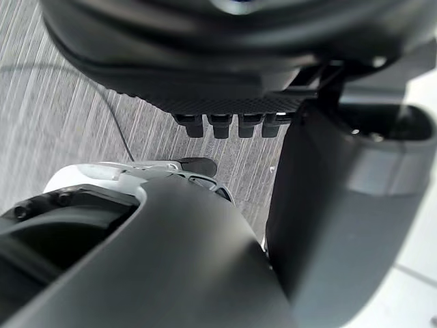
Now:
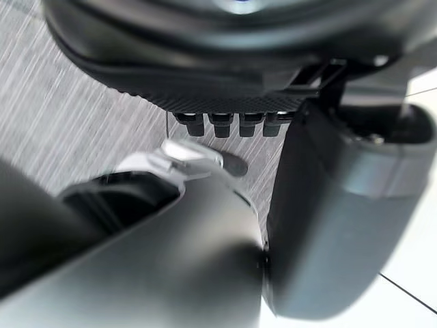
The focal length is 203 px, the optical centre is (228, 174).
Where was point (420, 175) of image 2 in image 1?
on the gripper
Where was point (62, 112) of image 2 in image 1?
[7, 167]
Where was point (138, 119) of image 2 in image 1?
[87, 152]
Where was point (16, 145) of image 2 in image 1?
out of view
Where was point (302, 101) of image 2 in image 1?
on the gripper
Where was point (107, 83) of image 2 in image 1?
on the gripper
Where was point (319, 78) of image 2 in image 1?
on the gripper
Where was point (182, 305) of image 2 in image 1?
out of view
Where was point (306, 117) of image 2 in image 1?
on the gripper
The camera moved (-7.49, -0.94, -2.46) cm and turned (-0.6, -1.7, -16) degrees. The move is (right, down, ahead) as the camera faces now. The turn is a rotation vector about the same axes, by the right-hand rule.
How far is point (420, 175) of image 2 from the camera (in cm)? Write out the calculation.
In image 1: it moves with the camera, so can't triangulate
Depth by eye ≈ 4.4 cm
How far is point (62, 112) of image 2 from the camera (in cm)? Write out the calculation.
In image 1: (7, 167)
Lens distortion: too large to triangulate
Depth by eye ≈ 56.8 cm
